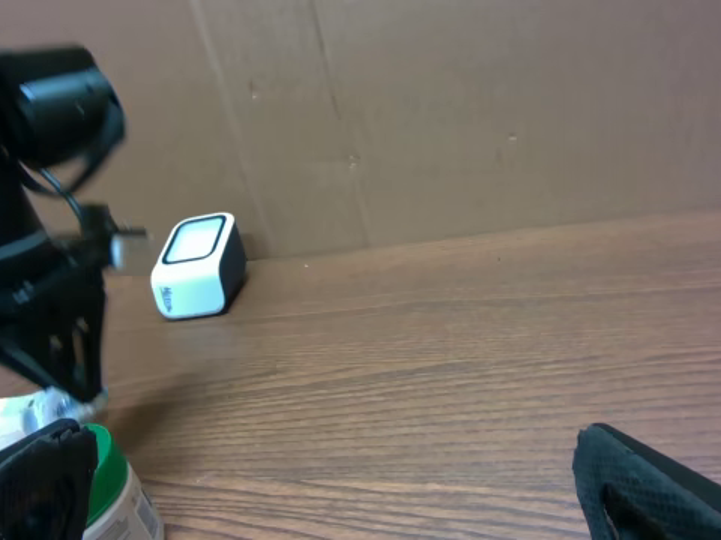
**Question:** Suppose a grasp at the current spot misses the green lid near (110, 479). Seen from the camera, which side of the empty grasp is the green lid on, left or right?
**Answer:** left

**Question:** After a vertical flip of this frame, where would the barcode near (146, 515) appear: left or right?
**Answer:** left

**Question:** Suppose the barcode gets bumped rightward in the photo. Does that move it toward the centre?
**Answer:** yes

